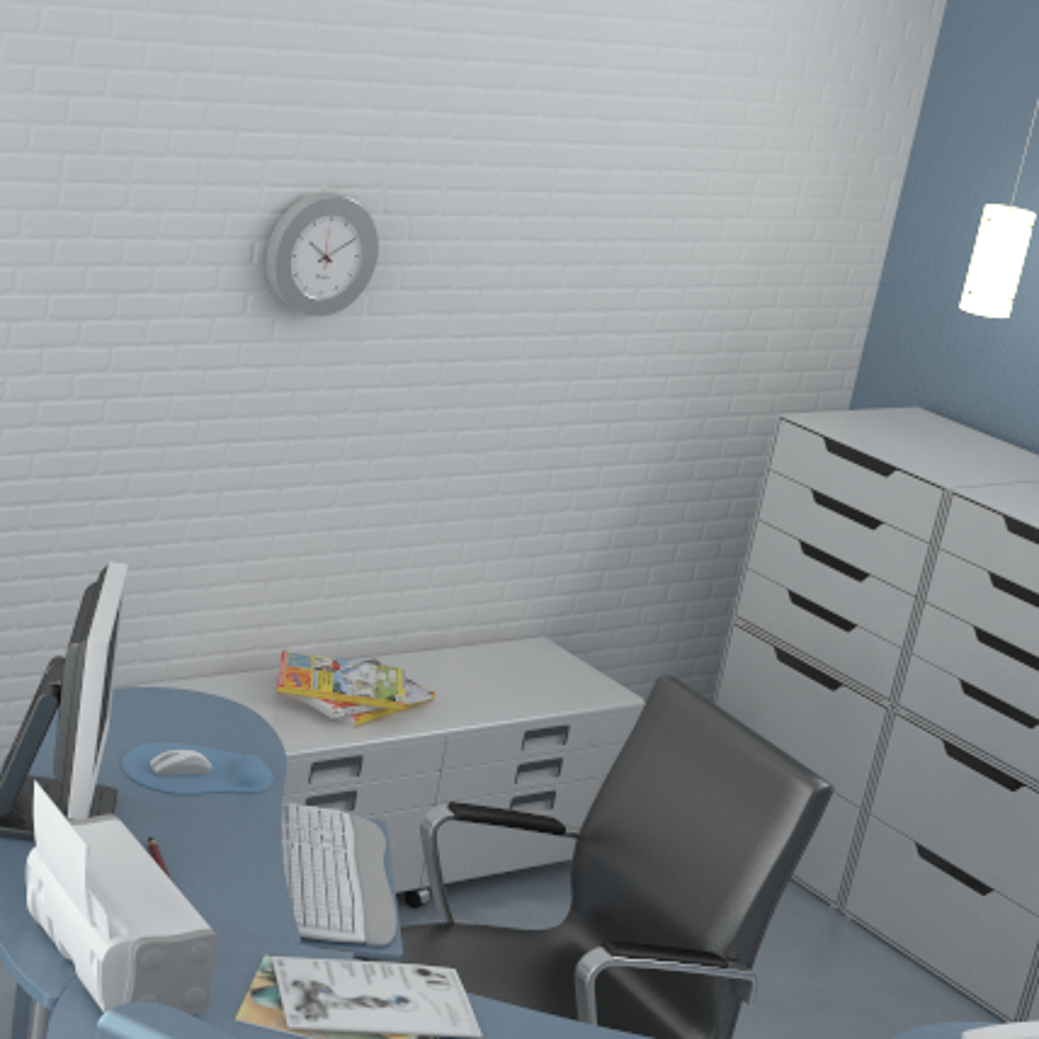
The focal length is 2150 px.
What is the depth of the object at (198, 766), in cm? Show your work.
Opposite edges: (123, 766), (273, 776)
True span ≈ 28.1 cm
Span in pixels = √((273 - 123)² + (776 - 766)²) = 150 px
Distance from the camera = focal length × true span / span in pixels = 2150 × 28.1 / 150 = 402.8 cm
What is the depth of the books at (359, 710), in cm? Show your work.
Opposite edges: (301, 703), (434, 695)
True span ≈ 31.8 cm
Span in pixels = √((434 - 301)² + (703 - 695)²) = 133 px
Distance from the camera = focal length × true span / span in pixels = 2150 × 31.8 / 133 = 514.1 cm
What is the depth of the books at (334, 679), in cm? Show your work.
Opposite edges: (278, 674), (405, 687)
True span ≈ 30.2 cm
Span in pixels = √((405 - 278)² + (687 - 674)²) = 128 px
Distance from the camera = focal length × true span / span in pixels = 2150 × 30.2 / 128 = 507.3 cm
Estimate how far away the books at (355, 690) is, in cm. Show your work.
Opposite edges: (279, 681), (431, 697)
True span ≈ 36.3 cm
Span in pixels = √((431 - 279)² + (697 - 681)²) = 153 px
Distance from the camera = focal length × true span / span in pixels = 2150 × 36.3 / 153 = 510.1 cm
